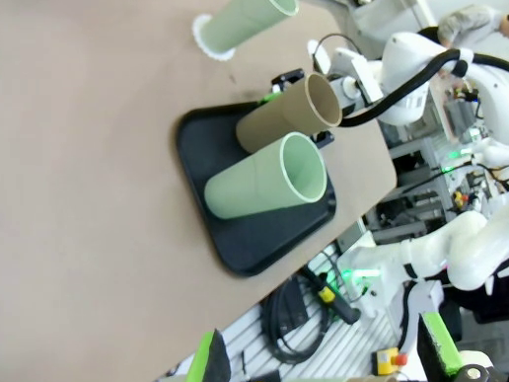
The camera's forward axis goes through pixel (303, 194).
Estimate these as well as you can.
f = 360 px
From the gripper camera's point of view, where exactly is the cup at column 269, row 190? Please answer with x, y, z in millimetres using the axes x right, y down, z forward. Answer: (-39, -6, 414)
